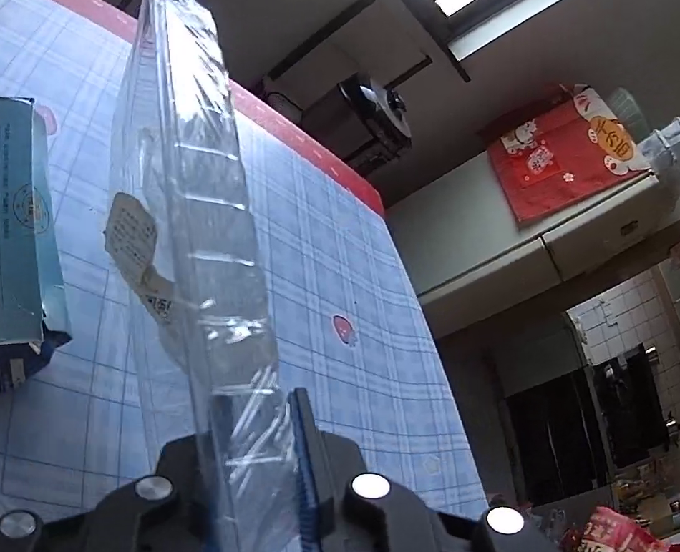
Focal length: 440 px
| lens-to-point at (270, 58) distance (millimeters) | 1269 |
| spatial distance the point at (21, 396) to the point at (618, 465) (millimeters) | 3924 |
| d(the point at (207, 415), the point at (93, 16)) (millimeters) | 361 |
| larger camera distance the point at (272, 209) or the point at (525, 376) | point at (525, 376) |
| true distance the point at (270, 58) to the point at (525, 376) (millimeters) | 2964 |
| farther object (the point at (207, 415) | the point at (618, 465)) | point at (618, 465) |
